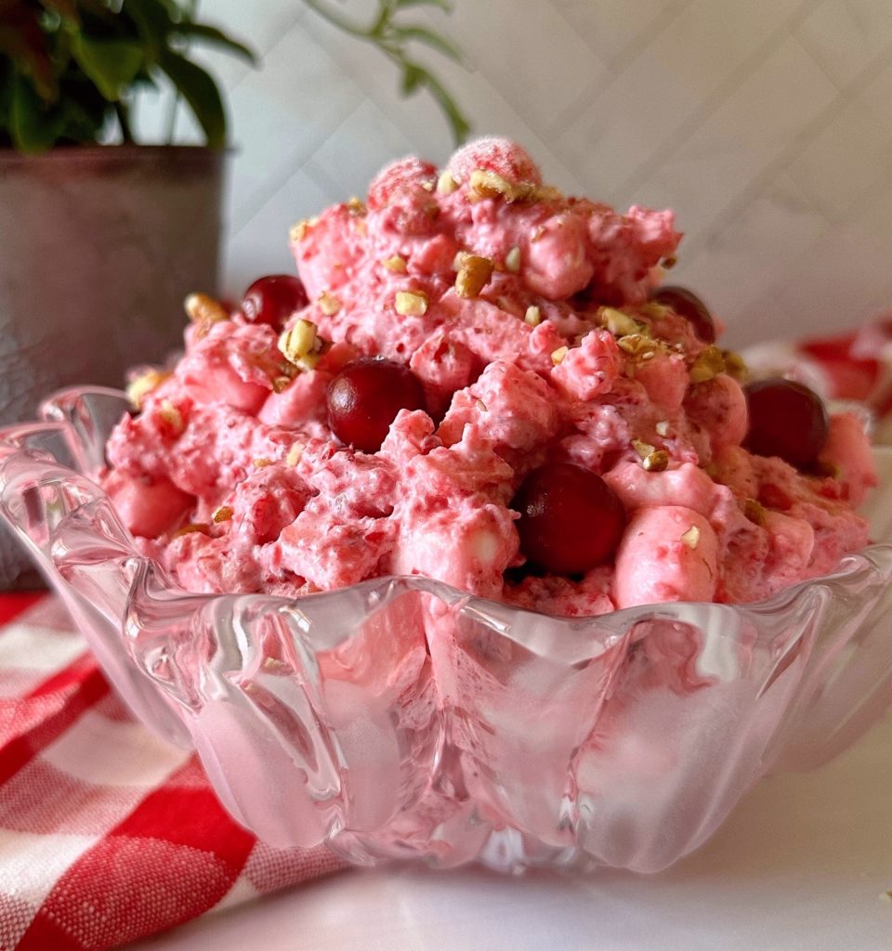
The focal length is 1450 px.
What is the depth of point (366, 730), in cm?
21.6
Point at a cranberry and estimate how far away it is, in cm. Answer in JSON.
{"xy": [568, 518], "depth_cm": 22.6}
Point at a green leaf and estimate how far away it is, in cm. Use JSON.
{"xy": [198, 95], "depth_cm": 36.5}
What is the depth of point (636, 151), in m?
0.465
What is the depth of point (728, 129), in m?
0.462
